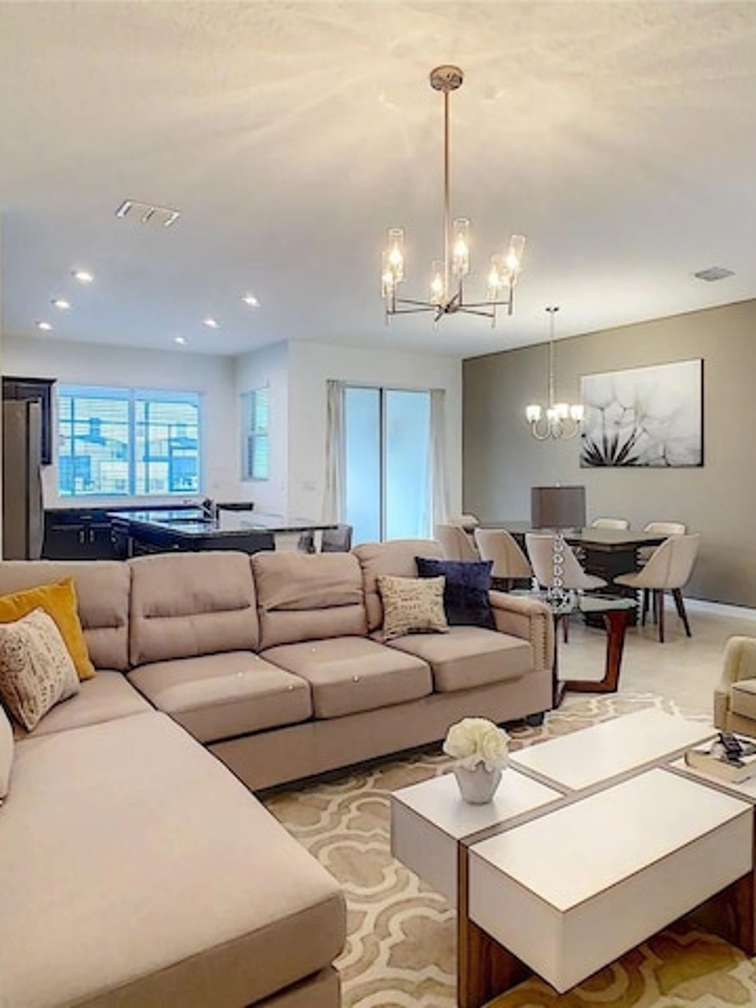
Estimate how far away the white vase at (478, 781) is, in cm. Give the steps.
Edge pixels: (453, 773), (503, 773)
True size ≈ 13.8 cm
Size in the image = 503 − 453 = 50 px
Focal length ≈ 710 px
Distance from the camera = focal length × true size ÷ size in the image = 710 × 13.8 ÷ 50 = 196.0 cm
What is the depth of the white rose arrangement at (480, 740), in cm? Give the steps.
Edge pixels: (442, 746), (509, 746)
True size ≈ 18.0 cm
Size in the image = 509 − 442 = 67 px
Distance from the camera = focal length × true size ÷ size in the image = 710 × 18.0 ÷ 67 = 190.7 cm
